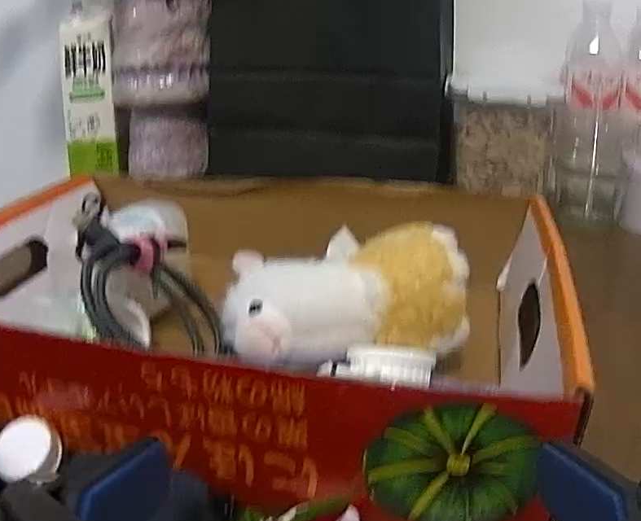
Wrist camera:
> For my depth test, please say which of the spot at (46,500) and the spot at (370,435) is the farther object.
a) the spot at (46,500) b) the spot at (370,435)
b) the spot at (370,435)
> If you stretched a string from the spot at (621,232) straight to the spot at (428,429), how long would it be?
a) 44.1 centimeters b) 30.3 centimeters c) 14.3 centimeters d) 20.8 centimeters
a) 44.1 centimeters
> For this image, is the camera closer to the spot at (1,262) or not, when compared with the spot at (274,221)?
a) Yes b) No
a) Yes
> Distance between the spot at (1,262) and the spot at (553,52) please
a) 59.0 centimeters b) 36.7 centimeters c) 95.0 centimeters d) 22.8 centimeters
a) 59.0 centimeters
> What is the distance between the camera and the spot at (553,52)?
a) 164.5 centimeters b) 62.4 centimeters c) 267.0 centimeters d) 101.3 centimeters
b) 62.4 centimeters
> Estimate how far from the lens the spot at (621,232) is.
a) 53.2 centimeters b) 111.9 centimeters
a) 53.2 centimeters
> The spot at (274,221) and the spot at (370,435): distance?
a) 5.5 centimeters b) 54.6 centimeters c) 11.8 centimeters d) 25.4 centimeters
d) 25.4 centimeters
> What's the depth to the spot at (428,429)?
a) 18.1 centimeters b) 9.7 centimeters
a) 18.1 centimeters
